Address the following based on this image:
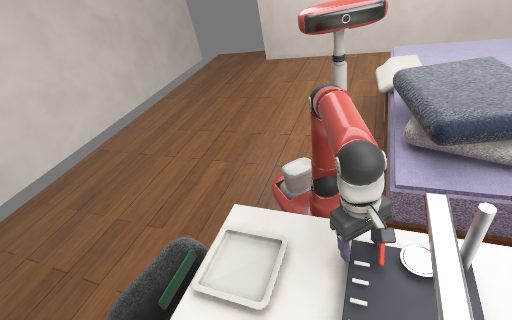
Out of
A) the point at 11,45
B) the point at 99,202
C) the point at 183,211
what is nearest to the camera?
the point at 183,211

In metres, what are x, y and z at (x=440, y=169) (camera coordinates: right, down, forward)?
(0.855, 0.044, 1.283)

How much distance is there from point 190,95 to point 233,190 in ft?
6.967

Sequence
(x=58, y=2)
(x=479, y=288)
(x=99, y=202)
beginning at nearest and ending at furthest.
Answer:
(x=479, y=288) → (x=99, y=202) → (x=58, y=2)

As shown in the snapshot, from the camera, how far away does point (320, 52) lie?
3.982 metres

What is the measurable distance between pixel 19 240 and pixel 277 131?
219.0 cm

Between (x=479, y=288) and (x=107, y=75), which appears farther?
(x=107, y=75)

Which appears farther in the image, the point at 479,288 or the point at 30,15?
the point at 30,15

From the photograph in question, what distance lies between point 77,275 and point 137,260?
0.373 m

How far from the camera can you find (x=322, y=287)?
572mm

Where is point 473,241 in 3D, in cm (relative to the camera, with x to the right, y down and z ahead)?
(36.9, 13.8, 46.9)

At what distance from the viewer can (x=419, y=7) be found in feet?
10.726

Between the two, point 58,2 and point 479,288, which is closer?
point 479,288

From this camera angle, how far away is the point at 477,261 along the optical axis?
55.7 cm

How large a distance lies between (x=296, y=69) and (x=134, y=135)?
88.19 inches

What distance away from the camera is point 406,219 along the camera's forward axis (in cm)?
133.8

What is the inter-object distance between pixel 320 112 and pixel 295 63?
3596 mm

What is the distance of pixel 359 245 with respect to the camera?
0.605 meters

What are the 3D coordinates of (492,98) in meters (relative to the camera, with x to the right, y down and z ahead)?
(1.021, -0.265, 1.194)

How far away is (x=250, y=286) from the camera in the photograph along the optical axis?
1.967 feet

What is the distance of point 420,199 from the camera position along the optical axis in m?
1.238

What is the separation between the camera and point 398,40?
355.1 cm

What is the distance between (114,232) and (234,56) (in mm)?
3741
